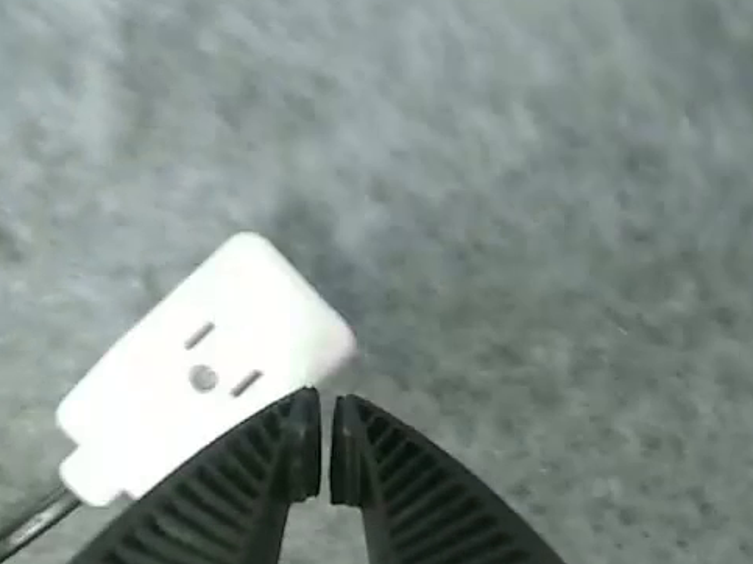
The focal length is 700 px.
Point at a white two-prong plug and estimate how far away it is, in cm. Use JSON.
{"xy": [245, 335], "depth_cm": 14.2}
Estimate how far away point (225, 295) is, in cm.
14.0
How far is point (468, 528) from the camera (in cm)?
9.5
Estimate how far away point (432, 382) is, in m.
0.15
